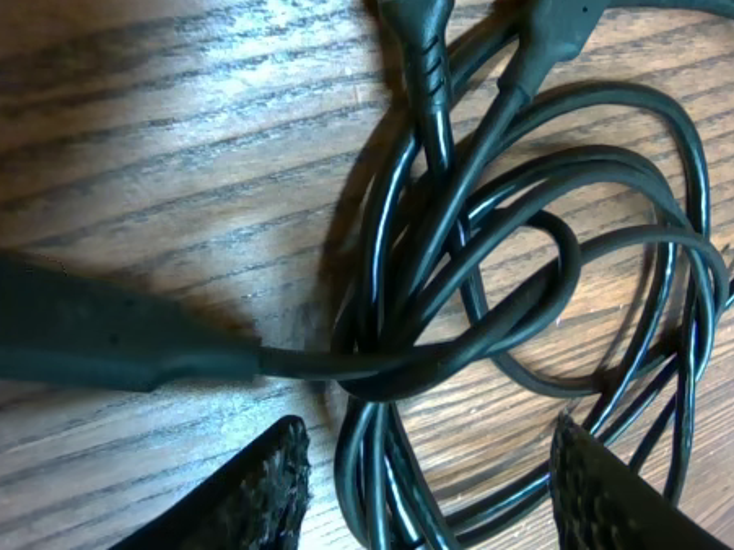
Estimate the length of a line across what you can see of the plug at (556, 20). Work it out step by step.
Physical size ≈ 1.3 cm
Edges: (527, 3), (586, 39)
Apparent size = √((586 - 527)² + (39 - 3)²) = 69 px
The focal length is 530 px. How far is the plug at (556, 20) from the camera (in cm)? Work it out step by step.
Distance = focal length · physical size / apparent size = 530 · 1.3 / 69 = 10.0 cm
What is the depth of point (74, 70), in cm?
6.8
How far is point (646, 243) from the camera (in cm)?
13.2
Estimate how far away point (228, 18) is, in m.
0.075
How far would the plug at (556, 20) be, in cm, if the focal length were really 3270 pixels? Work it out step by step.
Distance = focal length · physical size / apparent size = 3270 · 1.3 / 69 = 61.6 cm
